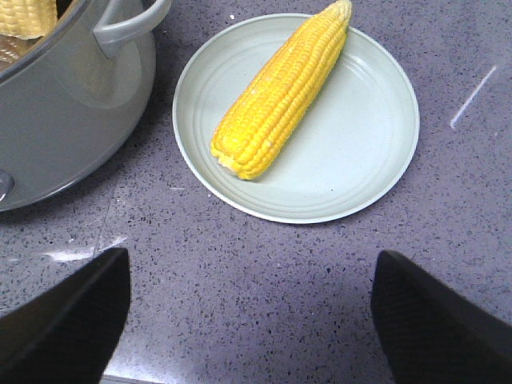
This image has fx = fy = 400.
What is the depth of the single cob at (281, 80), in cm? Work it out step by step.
Actual size ≈ 4.7 cm
Edges: (263, 67), (312, 101)
Apparent size = sqrt((312 - 263)^2 + (101 - 67)^2) = 60 px
Depth = focal length * actual size / apparent size = 400 * 4.7 / 60 = 31.3 cm
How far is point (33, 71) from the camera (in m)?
0.21
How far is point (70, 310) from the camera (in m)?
0.08
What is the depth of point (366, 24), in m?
0.40
